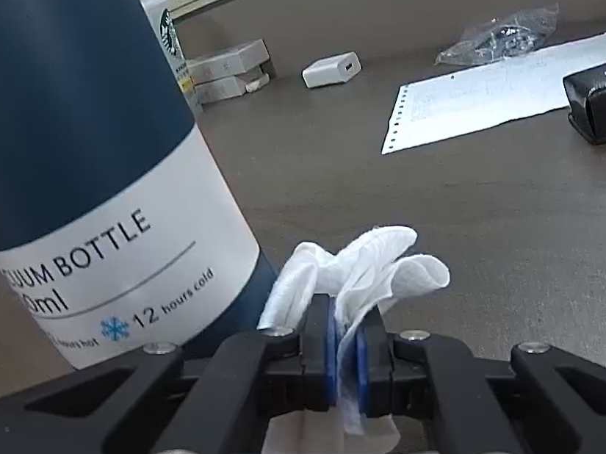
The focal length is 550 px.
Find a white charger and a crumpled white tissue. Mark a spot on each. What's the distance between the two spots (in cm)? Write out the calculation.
White charger: at (330, 70), depth ≈ 57.5 cm
Crumpled white tissue: at (369, 267), depth ≈ 12.6 cm
Offset across the image ≈ 13.4 cm
Depth offset = 57.5 − 12.6 = 44.9 cm
Straight-line distance = √(offset across the image² + depth offset²) = √(13.4² + 44.9²) = 46.9 cm
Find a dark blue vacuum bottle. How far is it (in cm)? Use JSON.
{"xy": [37, 70], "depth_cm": 9.4}
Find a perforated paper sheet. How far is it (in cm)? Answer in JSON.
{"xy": [487, 98], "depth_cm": 39.3}
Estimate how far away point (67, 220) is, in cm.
10.3
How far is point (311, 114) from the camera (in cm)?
52.2
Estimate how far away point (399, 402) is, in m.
0.091
